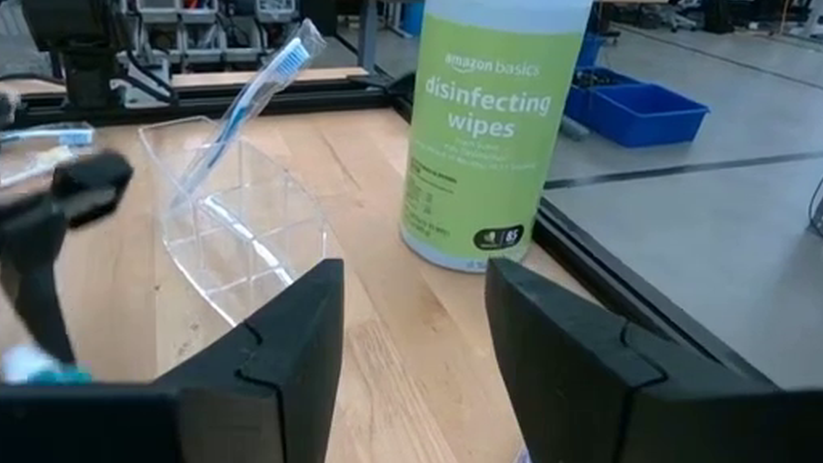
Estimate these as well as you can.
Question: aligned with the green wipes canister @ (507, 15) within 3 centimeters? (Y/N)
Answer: N.

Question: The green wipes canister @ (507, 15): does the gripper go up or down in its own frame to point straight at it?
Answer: Up.

